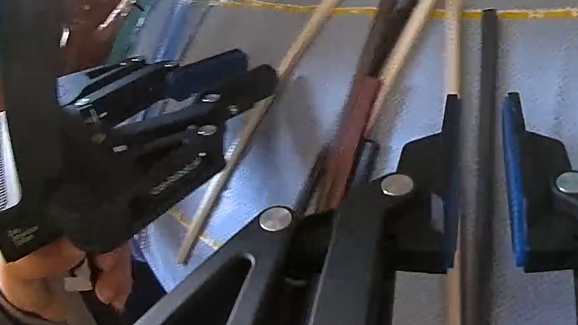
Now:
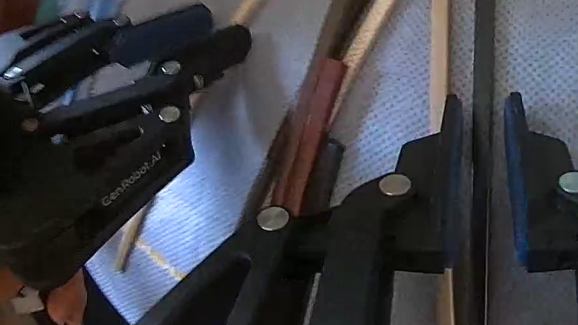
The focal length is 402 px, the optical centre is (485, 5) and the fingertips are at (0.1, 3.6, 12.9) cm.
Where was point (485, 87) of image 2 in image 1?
[489, 99]
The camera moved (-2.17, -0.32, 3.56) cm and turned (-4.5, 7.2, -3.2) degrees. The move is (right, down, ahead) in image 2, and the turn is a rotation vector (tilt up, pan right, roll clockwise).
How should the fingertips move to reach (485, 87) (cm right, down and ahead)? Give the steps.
In image 1: (489, 99)
Lens distortion: small
With the camera's turn undone = (489, 99) rotated by (4.5, -7.2, 3.2) degrees = (434, 65)
Parallax in x = 434 - 485 = -51 px
Pixels from centre = 434 - 485 = -51 px
Depth = (focal length * move right - pixels from centre * move ahead) / parallax = (402 * (-2.17) - (-51) * 3.56) / (-51) = (-872.34 - (-181.56)) / (-51) = -690.78 / (-51) = 13.5 cm
Right of the camera = (x - centre x) * depth / focal length = (485 - 485) * 13.5 / 402 = 0.0 cm
Down from the camera = (y - centre y) * depth / focal length = (87 - 5) * 13.5 / 402 = 2.8 cm
From the fingertips = (right, down, depth) - fingertips = (0.0, 2.8, 13.5) - (0.1, 3.6, 12.9) = (-0.1, -0.8, 0.6) cm
Would the fingertips close on that exact spot? maybe
